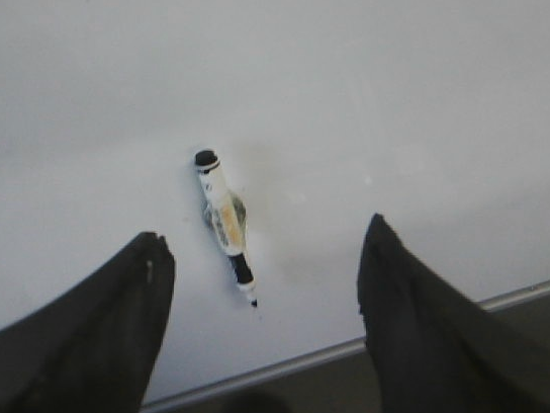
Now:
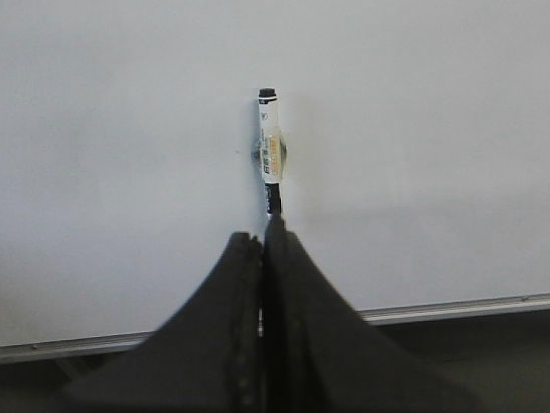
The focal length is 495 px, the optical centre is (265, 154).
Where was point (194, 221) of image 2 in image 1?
hidden
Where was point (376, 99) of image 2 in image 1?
[342, 128]
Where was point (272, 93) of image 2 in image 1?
[212, 158]
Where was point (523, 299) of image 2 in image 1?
[531, 289]
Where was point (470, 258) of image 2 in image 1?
[469, 265]
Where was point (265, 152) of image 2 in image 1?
[219, 225]
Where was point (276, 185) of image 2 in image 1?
[240, 255]
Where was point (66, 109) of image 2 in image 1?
out of view
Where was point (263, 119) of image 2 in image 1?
[207, 191]
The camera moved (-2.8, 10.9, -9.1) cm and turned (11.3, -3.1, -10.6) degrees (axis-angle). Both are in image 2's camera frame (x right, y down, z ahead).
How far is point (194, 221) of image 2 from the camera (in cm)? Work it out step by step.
Match in image 1: hidden, so can't triangulate
Depth by eye ≈ 45.5 cm
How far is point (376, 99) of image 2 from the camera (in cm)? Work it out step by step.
Match in image 1: (342, 128)
Lens distortion: small
With the camera's turn undone = (342, 128) rotated by (-11.3, 3.1, 10.6) degrees = (365, 243)
Disparity in y = 243 - 99 = 144 px
Pixels from centre = 243 - 154 = 89 px
Depth = (focal length × move down - pixels from centre × move ahead) / disparity = (495 × 10.9 - 89 × (-9.1)) / 144 = (5395.5 - (-809.9)) / 144 = 6205.4 / 144 = 43.1 cm
